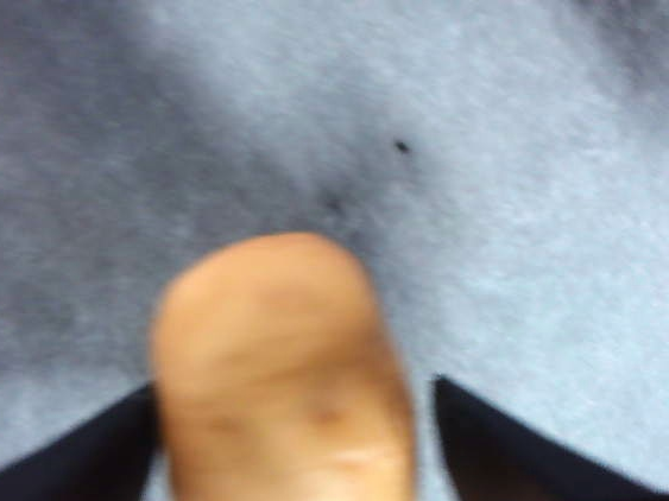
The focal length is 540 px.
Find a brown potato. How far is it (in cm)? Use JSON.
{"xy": [284, 398], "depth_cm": 9.7}
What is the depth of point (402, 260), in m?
0.155
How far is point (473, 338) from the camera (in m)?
0.163
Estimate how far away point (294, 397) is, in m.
0.098
